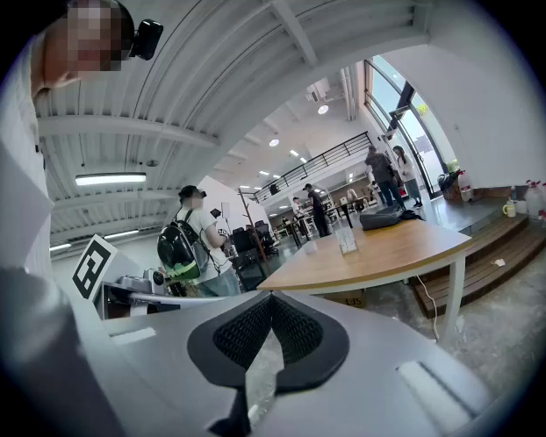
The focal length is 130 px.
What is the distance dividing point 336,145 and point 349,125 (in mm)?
1143

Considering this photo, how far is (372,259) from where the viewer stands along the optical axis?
0.49 metres

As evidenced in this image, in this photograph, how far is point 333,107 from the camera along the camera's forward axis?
4637mm

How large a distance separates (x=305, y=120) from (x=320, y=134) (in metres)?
1.01

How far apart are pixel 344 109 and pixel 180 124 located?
6.60 meters

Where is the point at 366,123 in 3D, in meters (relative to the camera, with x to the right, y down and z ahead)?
(4.061, -4.191, 4.381)

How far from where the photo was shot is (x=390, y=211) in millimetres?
926

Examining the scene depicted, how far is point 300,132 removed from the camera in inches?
223.06

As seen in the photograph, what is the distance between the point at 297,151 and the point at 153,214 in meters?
6.72

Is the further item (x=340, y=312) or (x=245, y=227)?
(x=245, y=227)

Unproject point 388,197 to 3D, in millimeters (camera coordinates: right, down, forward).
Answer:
(2452, -477, 2286)

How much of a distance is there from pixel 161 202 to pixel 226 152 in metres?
2.58

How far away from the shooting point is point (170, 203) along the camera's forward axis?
335.6cm

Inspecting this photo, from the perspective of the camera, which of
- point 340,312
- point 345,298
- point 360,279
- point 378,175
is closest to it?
point 340,312

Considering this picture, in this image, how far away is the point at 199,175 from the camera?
260.0cm

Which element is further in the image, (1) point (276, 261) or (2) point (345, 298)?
(1) point (276, 261)

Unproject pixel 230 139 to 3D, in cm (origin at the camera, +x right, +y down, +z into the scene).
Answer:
(-70.6, -133.1, 197.9)

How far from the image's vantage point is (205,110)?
4.730 feet

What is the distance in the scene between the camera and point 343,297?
41.44 inches

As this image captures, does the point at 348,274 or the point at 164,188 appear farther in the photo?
the point at 164,188

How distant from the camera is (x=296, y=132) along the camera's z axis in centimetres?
566.1

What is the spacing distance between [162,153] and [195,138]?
2.303 ft

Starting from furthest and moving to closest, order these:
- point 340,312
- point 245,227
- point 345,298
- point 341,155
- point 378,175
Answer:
point 341,155
point 245,227
point 378,175
point 345,298
point 340,312
